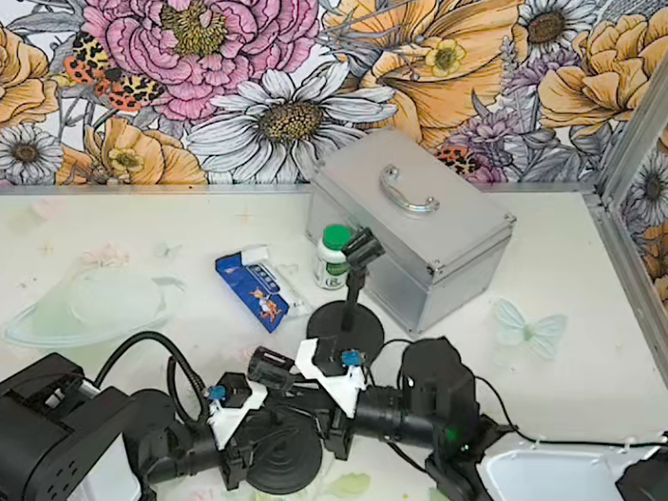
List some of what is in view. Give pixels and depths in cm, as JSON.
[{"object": "blue white bandage packet", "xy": [250, 272], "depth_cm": 107.9}, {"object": "white bottle green cap", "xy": [330, 270], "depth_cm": 107.2}]
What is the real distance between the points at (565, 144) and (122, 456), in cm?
92.4
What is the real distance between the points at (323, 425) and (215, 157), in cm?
58.5
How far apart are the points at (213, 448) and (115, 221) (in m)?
0.506
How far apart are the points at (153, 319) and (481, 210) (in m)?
0.492
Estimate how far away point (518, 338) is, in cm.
105.7
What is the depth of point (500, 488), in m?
0.650
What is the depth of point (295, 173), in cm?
126.0
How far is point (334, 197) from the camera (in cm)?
104.8
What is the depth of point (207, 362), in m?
1.040
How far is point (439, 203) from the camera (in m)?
0.991
